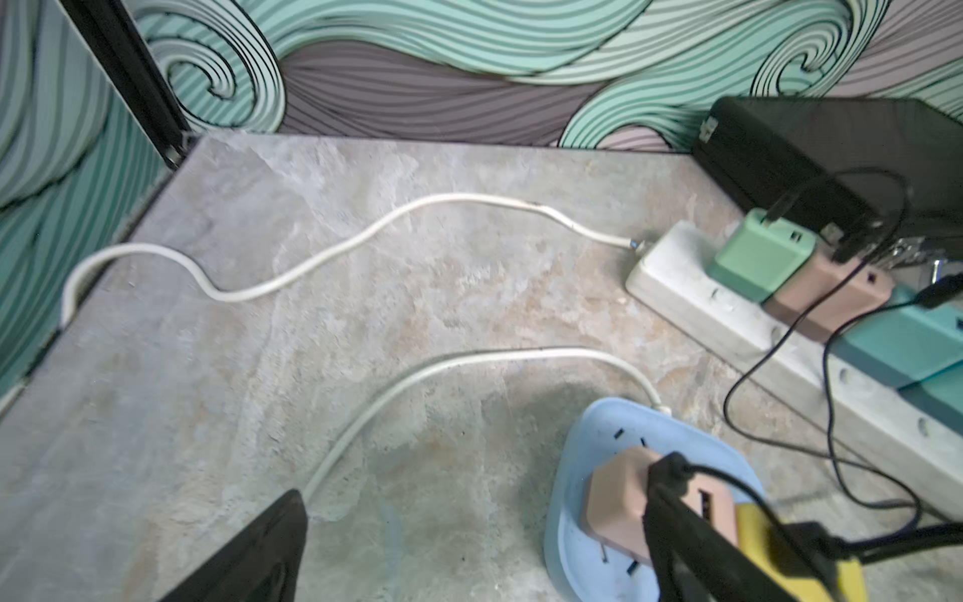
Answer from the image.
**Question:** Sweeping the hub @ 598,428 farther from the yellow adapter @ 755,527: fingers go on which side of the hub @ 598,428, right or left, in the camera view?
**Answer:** right

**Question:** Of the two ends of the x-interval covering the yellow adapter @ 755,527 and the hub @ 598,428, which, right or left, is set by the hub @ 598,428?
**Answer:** left

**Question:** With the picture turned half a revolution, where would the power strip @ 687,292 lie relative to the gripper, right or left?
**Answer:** left

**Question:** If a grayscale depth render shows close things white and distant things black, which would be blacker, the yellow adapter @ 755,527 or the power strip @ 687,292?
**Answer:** the power strip

